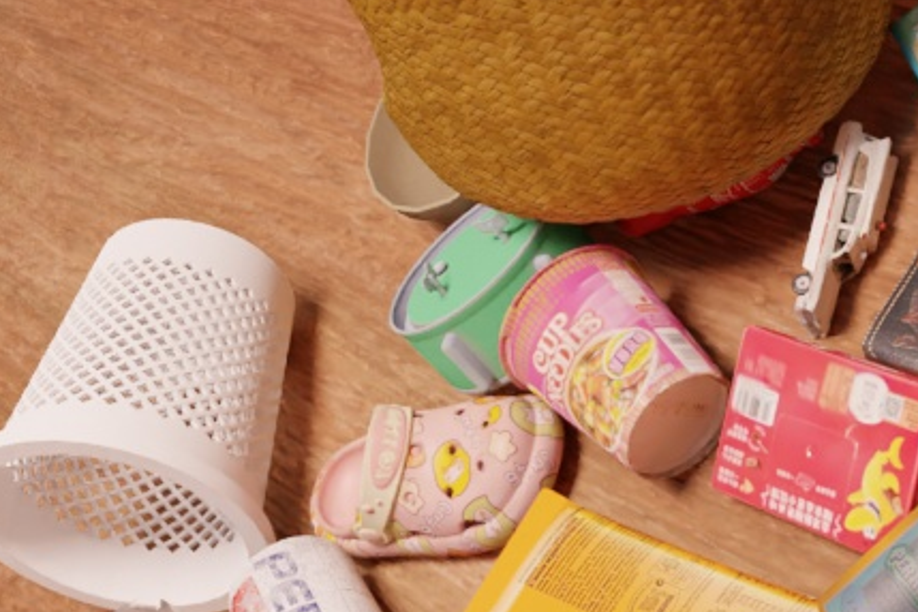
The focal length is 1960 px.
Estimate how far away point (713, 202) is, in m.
1.098
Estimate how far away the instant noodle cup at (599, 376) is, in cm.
106.4
